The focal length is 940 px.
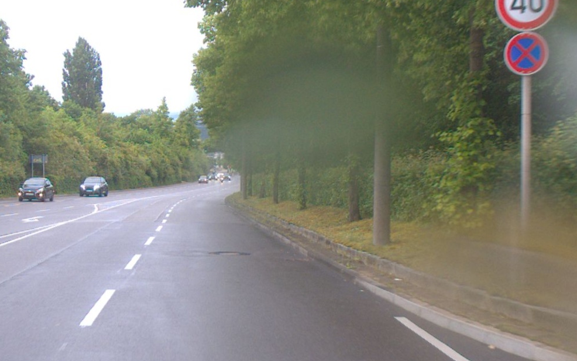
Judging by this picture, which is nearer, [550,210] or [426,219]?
[550,210]

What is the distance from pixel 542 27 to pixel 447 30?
10.4 ft

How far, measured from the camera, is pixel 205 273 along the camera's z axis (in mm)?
14660

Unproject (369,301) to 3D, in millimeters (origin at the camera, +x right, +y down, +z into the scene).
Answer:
(975, 1395, 11601)

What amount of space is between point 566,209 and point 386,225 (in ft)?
26.5

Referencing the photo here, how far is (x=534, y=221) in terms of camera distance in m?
12.9

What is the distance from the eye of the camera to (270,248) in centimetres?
2093

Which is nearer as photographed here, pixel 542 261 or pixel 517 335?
pixel 517 335

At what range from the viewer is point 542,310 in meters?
8.98

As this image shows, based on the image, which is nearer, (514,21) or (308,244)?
(514,21)

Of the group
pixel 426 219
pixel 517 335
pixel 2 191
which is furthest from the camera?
pixel 2 191

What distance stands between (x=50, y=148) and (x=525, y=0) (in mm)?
69955

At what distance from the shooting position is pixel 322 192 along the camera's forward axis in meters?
32.0

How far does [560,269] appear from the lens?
10.7m

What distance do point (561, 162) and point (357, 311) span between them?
3015mm

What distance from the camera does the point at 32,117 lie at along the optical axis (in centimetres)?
7827

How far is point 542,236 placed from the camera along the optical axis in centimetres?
1270

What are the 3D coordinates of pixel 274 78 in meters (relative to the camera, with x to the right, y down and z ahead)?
(-0.41, -2.71, 26.20)

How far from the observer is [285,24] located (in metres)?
22.8

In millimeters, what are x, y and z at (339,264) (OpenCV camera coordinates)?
(816, 1300, 15591)

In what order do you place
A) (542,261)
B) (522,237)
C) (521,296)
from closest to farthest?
(521,296)
(542,261)
(522,237)

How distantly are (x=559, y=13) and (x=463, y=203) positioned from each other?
3.13 metres

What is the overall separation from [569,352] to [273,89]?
929 inches
